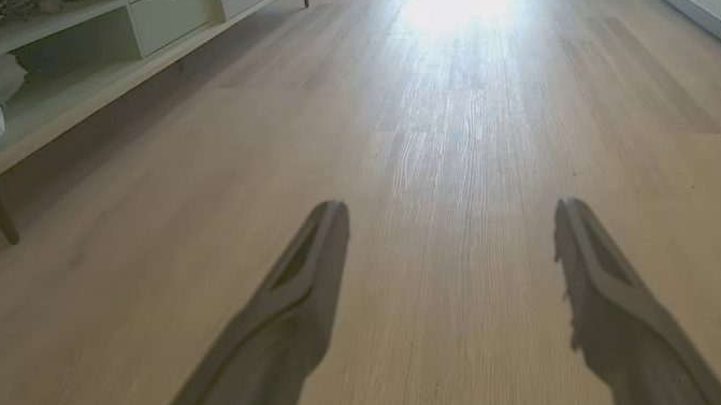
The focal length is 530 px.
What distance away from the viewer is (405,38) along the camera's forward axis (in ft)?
6.53

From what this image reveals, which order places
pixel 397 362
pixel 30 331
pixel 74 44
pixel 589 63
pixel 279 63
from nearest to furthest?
1. pixel 397 362
2. pixel 30 331
3. pixel 74 44
4. pixel 589 63
5. pixel 279 63

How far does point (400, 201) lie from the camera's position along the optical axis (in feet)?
3.48

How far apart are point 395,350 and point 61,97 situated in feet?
3.08

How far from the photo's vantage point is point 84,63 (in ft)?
4.63

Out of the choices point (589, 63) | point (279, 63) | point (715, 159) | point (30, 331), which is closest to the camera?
point (30, 331)

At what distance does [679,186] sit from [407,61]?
1.03 meters

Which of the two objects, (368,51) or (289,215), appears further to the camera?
(368,51)

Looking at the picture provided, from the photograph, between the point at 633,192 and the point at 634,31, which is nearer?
the point at 633,192

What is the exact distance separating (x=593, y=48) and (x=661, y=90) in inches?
16.87

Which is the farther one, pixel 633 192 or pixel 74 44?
pixel 74 44

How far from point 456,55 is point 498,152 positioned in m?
0.72

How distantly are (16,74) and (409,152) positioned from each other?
0.82m

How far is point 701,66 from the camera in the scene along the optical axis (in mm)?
1510

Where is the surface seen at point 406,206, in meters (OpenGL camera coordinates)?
(0.090, -0.008, -1.039)

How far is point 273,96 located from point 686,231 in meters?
1.18

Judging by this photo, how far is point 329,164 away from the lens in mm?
1221

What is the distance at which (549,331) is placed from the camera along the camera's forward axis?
73.0 centimetres

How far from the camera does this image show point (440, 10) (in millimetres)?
2344

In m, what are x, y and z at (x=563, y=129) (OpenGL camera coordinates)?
(0.500, 0.179, -1.241)

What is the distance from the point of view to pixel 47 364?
844 millimetres

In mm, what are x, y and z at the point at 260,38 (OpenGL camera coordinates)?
(-393, 654, -2155)

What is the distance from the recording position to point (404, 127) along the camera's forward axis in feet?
4.41
